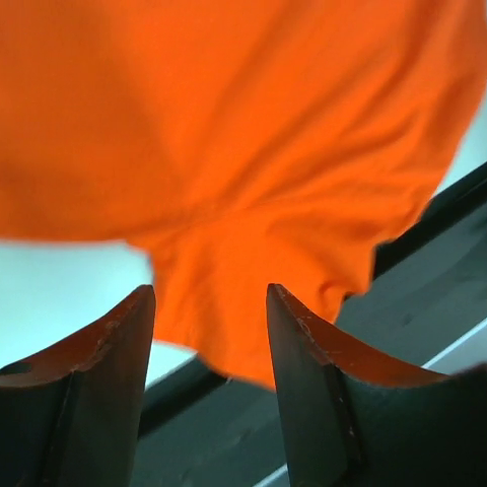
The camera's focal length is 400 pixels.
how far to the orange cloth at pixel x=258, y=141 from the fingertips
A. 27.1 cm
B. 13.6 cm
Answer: B
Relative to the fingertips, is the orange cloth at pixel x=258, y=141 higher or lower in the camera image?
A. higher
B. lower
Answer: A
